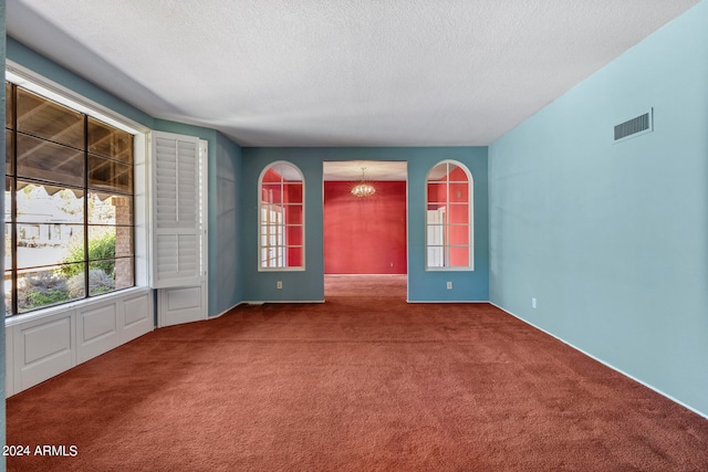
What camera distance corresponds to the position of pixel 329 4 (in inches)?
84.5

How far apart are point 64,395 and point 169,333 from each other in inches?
59.0

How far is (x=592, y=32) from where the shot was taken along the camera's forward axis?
7.94 feet

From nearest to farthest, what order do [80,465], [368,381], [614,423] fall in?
1. [80,465]
2. [614,423]
3. [368,381]

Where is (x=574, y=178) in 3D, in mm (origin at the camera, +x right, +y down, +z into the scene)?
(2178, -568, 3352)

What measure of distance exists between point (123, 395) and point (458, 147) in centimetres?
530

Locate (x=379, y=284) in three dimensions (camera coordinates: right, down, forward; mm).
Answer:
(596, 1115, 7781)

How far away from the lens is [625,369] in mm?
2732

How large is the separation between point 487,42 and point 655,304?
7.48 feet

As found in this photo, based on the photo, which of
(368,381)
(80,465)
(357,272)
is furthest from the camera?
(357,272)

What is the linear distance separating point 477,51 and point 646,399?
110 inches

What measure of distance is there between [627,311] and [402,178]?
704cm

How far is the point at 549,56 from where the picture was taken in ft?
9.07

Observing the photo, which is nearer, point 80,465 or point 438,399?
point 80,465

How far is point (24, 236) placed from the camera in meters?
2.67

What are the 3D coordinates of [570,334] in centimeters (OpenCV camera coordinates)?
(220, 100, 345)

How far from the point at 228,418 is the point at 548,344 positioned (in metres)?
3.09

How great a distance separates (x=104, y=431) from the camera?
2.01 m

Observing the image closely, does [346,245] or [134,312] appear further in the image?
[346,245]

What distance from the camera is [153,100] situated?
362cm

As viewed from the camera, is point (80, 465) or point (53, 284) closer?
point (80, 465)

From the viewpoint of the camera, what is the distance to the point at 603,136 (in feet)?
9.71

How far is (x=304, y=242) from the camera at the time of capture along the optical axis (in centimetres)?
567
